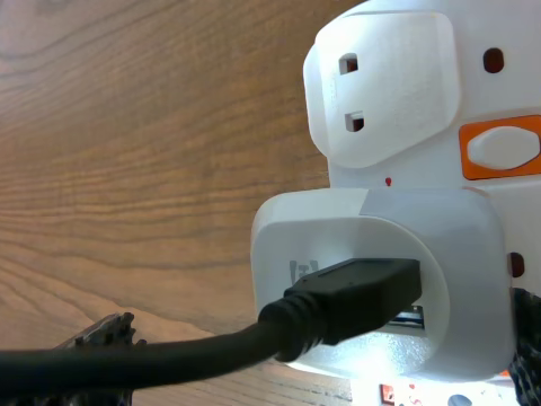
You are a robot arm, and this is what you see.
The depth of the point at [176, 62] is 0.202 m.
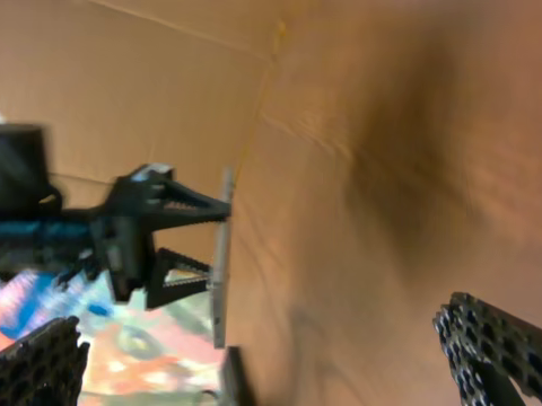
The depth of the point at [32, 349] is 0.073 m.
